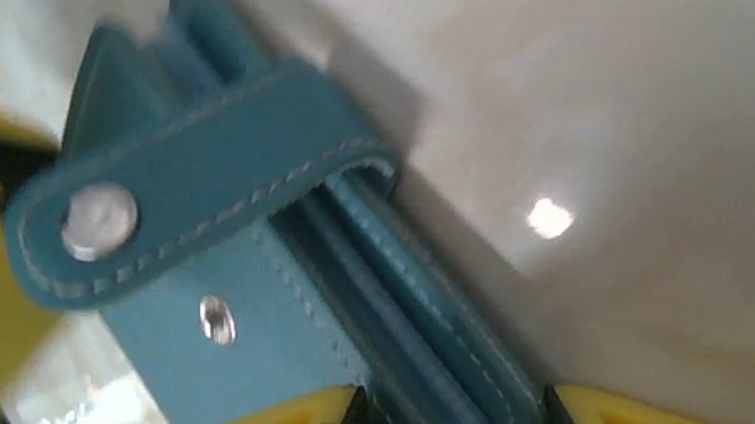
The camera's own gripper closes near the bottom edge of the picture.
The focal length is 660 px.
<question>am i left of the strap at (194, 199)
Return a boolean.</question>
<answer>false</answer>
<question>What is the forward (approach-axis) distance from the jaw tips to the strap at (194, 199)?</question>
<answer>0.9 centimeters</answer>
